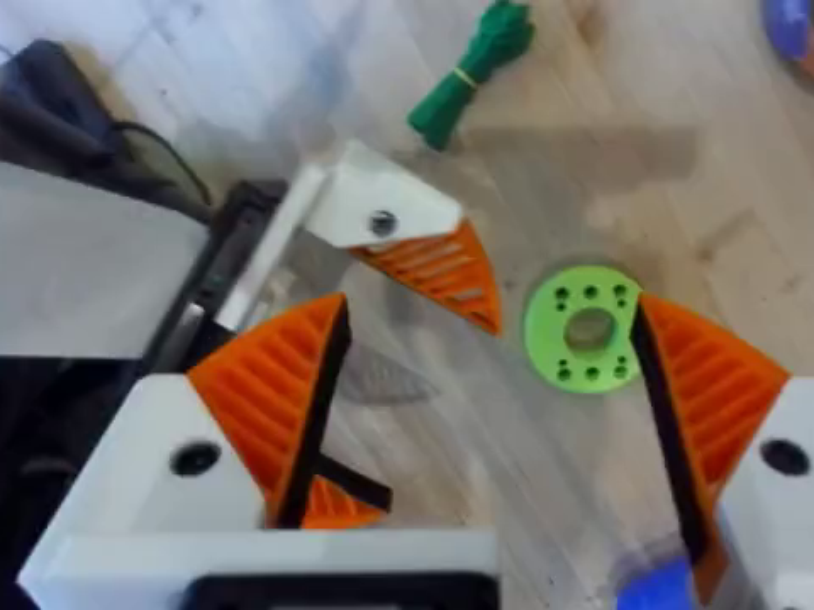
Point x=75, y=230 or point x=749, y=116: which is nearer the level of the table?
Point x=749, y=116.
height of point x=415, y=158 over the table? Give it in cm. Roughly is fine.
0 cm.
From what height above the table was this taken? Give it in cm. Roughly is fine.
43 cm.
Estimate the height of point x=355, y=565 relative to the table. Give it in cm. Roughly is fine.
36 cm.
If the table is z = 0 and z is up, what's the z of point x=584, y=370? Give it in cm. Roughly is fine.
2 cm.
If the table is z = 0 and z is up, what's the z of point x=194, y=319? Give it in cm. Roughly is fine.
20 cm.
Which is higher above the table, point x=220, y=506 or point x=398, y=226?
Point x=220, y=506.
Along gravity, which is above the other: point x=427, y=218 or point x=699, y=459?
Point x=699, y=459.
